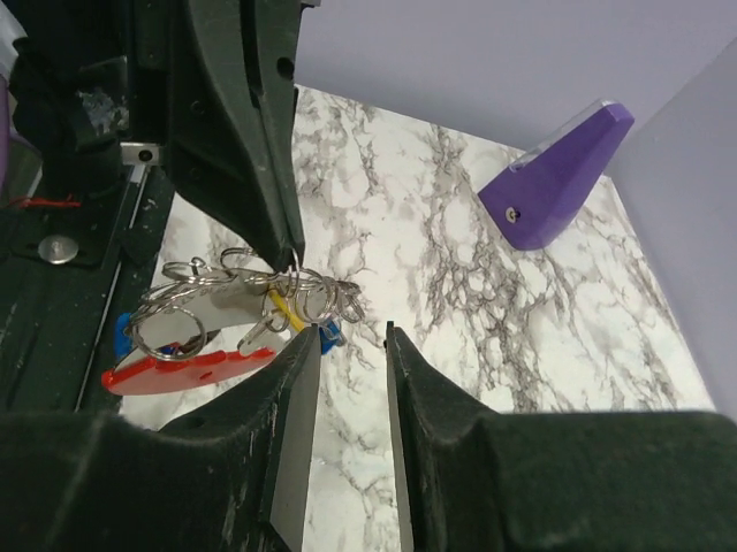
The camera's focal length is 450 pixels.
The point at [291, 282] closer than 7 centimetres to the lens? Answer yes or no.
No.
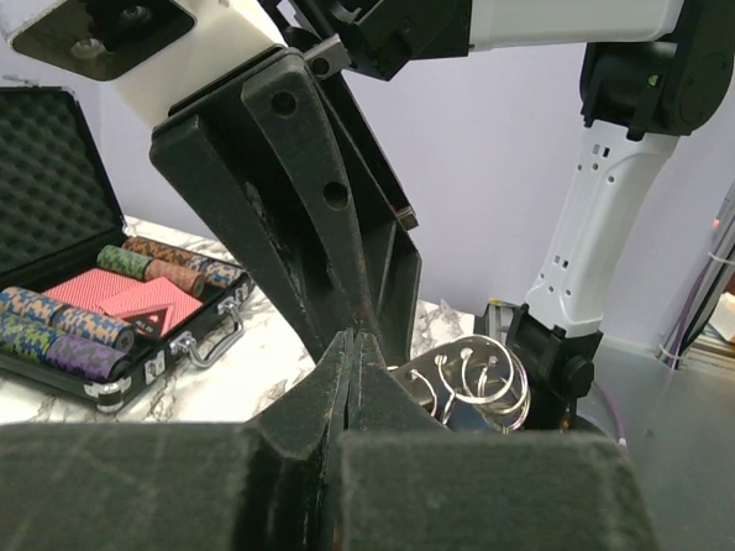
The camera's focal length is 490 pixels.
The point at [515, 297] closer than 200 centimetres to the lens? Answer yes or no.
Yes.
